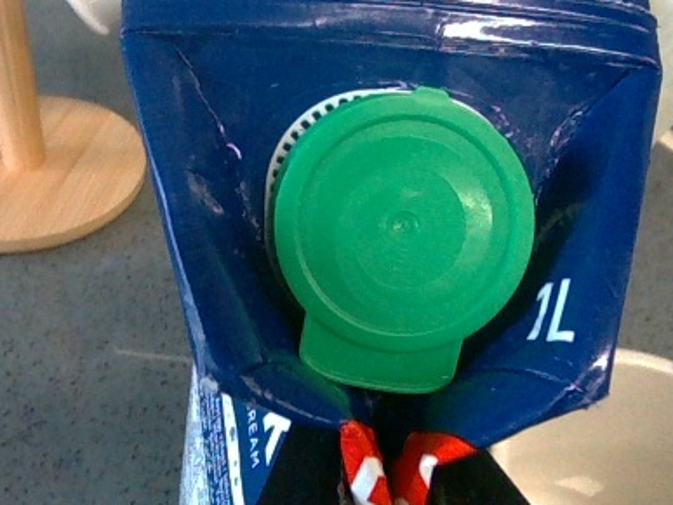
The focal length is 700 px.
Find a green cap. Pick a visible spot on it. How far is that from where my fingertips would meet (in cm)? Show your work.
Where the fingertips would meet: at (351, 356), depth: about 10.2 cm
Green cap: at (404, 234), depth: about 7.6 cm
Forward = object depth - fingertip depth = 7.6 - 10.2 = -2.6 cm
Right of the fingertips: about 0.4 cm
Down from the fingertips: about -1.9 cm
Total distance = sqrt(forward^2 + right^2 + down^2) = sqrt((-2.6)^2 + 0.4^2 + (-1.9)^2) = 3.2 cm
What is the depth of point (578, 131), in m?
0.085
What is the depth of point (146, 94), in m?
0.082
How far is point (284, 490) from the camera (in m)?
0.068
